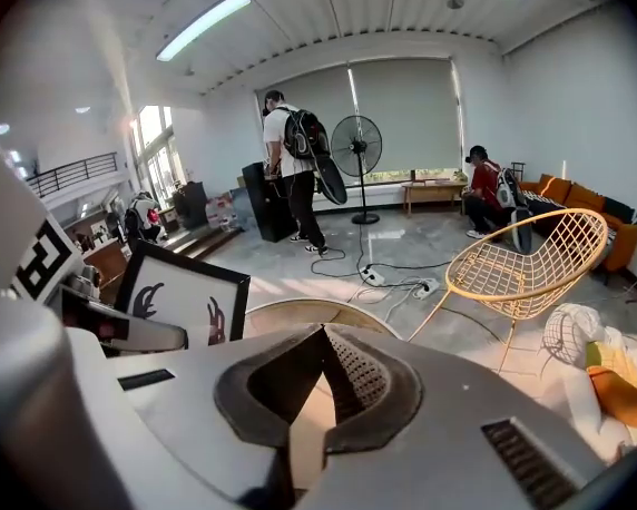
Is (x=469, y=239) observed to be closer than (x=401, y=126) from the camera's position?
Yes

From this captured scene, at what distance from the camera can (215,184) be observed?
3300 mm

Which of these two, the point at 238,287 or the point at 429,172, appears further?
the point at 429,172

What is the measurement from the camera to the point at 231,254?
7.240 ft

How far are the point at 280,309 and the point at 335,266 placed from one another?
98.7cm

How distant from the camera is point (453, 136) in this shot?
6.329ft

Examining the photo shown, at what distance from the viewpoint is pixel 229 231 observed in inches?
114.07

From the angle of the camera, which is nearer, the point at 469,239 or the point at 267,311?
the point at 267,311

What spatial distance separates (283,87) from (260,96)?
51.2cm

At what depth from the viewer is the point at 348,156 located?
203.3cm

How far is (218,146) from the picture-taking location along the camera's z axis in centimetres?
284.3

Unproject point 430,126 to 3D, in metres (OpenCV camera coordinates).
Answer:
(1.838, -2.082, 1.975)

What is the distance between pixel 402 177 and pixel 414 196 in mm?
428

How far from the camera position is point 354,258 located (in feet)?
5.104

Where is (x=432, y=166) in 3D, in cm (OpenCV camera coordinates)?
(196.4, -149.5, 230.7)

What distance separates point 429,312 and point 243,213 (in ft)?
9.970

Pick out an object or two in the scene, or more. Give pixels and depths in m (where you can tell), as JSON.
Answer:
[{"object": "fan", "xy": [355, 147], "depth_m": 1.922}, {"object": "yellow wire chair", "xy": [522, 258]}, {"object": "person", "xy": [294, 169], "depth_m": 1.332}]

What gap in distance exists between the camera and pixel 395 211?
2576 millimetres
